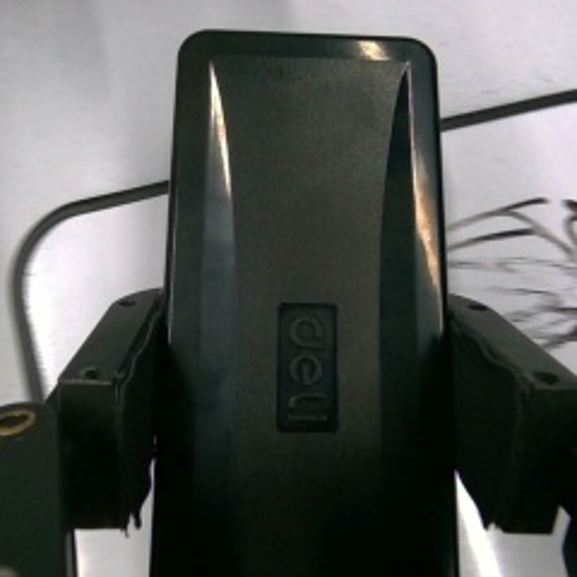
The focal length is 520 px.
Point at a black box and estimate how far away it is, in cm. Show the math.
Pixel: (306, 299)
Opposite edges: (167, 304), (441, 304)
Size in the image = 441 - 167 = 274 px
Real size ≈ 4.2 cm
Depth = focal length · real size / size in the image = 520 · 4.2 / 274 = 8.0 cm
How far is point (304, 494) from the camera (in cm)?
7.5
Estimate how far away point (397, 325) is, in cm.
7.9
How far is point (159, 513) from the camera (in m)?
0.077
